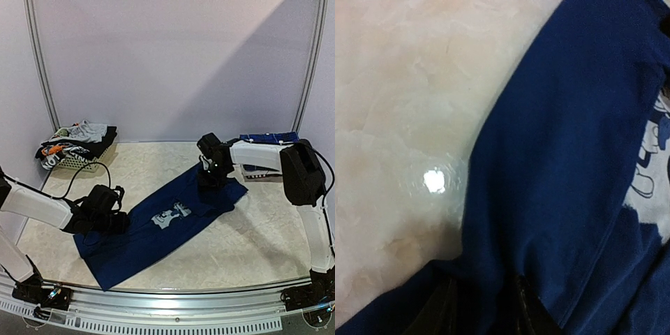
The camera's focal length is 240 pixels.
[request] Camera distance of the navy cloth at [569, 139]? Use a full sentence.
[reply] Relative to the camera, the navy cloth at [569, 139] sits at a depth of 122 millimeters.
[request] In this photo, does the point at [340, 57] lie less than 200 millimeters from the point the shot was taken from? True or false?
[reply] true
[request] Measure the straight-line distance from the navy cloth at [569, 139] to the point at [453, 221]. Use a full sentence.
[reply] The straight-line distance between the navy cloth at [569, 139] and the point at [453, 221] is 72 millimeters.
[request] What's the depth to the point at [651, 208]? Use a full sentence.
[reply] From the viewpoint of this photo, the point at [651, 208] is 131 millimeters away.
